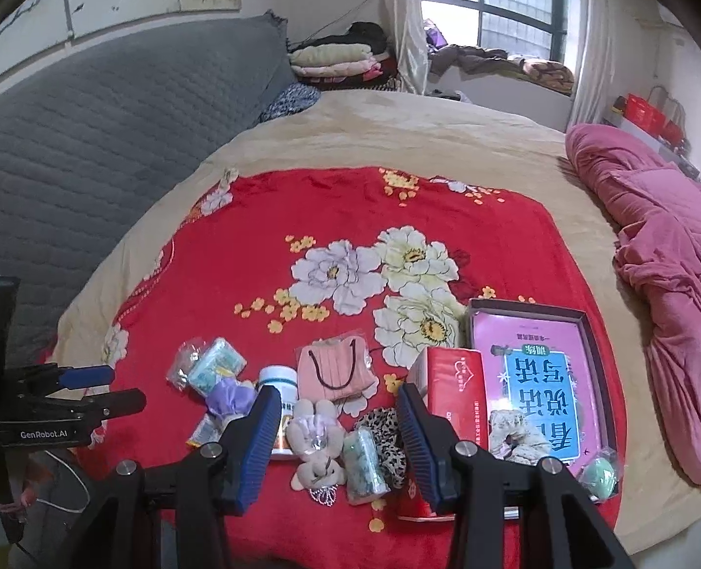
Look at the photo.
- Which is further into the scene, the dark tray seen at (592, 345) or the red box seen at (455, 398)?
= dark tray
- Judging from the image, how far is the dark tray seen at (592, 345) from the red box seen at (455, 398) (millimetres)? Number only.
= 298
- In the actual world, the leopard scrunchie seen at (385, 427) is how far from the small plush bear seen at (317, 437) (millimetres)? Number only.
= 78
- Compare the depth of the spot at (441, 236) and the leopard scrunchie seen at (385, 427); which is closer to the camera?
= leopard scrunchie seen at (385, 427)
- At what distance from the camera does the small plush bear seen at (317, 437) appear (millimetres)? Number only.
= 285
